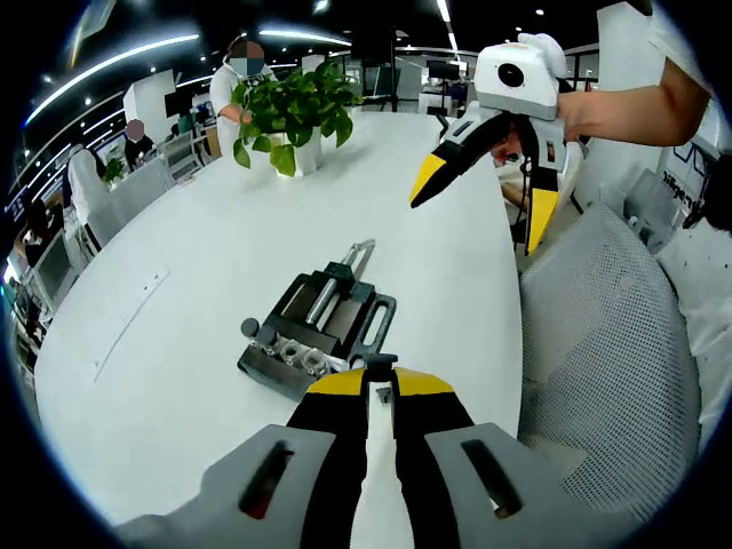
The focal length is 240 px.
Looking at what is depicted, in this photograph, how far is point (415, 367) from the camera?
0.746 feet

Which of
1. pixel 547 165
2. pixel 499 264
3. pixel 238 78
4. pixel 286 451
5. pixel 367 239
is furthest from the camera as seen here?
pixel 238 78

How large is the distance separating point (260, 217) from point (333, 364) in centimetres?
37.9

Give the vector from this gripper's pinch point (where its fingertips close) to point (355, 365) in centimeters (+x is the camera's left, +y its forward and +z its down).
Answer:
(2.5, 11.5, 4.3)

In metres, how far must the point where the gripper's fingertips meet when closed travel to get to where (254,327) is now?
0.135

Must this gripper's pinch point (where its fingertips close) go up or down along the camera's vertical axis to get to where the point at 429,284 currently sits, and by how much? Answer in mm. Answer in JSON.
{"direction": "up", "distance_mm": 34}

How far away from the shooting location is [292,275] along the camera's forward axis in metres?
0.331

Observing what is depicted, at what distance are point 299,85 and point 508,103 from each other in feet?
1.636

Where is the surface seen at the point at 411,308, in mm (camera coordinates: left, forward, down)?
(-42, 283, 51)

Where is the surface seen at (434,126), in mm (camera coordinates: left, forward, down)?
(-310, 1115, -741)

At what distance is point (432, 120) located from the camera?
4.145ft

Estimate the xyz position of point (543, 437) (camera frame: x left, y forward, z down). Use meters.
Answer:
(-0.168, 0.150, 0.172)

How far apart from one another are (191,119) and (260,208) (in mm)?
3686

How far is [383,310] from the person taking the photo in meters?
0.280

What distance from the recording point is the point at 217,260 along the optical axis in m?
0.362

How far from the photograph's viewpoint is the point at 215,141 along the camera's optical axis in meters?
3.175

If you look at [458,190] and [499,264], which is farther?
[458,190]

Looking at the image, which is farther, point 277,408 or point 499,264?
point 499,264

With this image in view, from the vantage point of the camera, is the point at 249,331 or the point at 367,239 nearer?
the point at 249,331

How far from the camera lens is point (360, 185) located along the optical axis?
0.536 metres

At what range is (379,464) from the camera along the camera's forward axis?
15.6 centimetres

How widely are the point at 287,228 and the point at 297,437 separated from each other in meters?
0.409

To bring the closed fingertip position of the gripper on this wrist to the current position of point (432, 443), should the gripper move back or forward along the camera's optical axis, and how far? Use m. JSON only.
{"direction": "back", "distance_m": 0.063}

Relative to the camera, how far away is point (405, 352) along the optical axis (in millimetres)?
240

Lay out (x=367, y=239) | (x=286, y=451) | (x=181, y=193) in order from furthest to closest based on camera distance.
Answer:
1. (x=181, y=193)
2. (x=367, y=239)
3. (x=286, y=451)

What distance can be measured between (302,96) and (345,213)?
0.323m

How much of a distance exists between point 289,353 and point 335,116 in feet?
1.798
